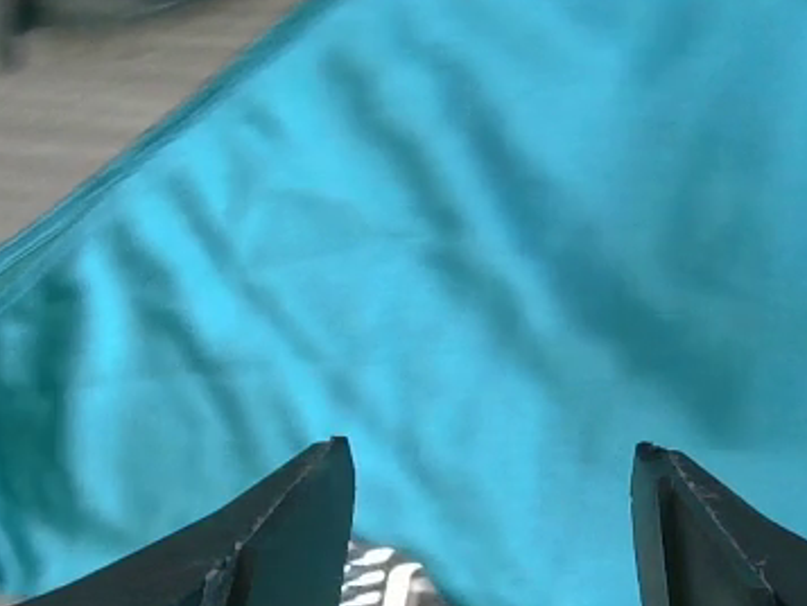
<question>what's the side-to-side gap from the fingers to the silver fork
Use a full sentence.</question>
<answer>To be in line with the silver fork, the fingertips should slide 33 millimeters left.</answer>
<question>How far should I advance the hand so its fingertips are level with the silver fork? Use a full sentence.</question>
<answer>Along the gripper's pointing direction, the silver fork lies ahead of the fingertips by 37 millimeters.</answer>
